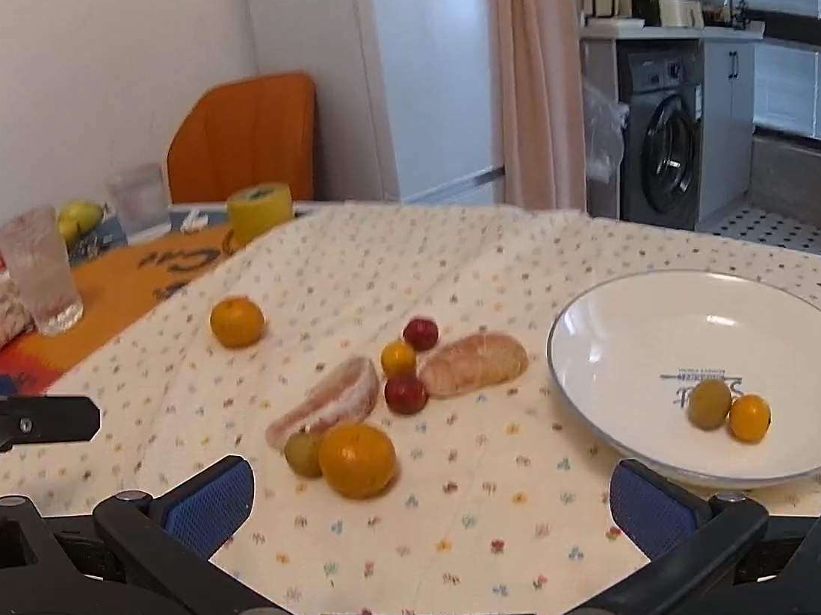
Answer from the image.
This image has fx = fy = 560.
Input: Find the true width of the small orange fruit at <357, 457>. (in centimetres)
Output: 4.0
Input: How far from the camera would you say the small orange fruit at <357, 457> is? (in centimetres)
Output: 27.8
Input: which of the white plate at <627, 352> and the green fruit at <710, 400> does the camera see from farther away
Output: white plate
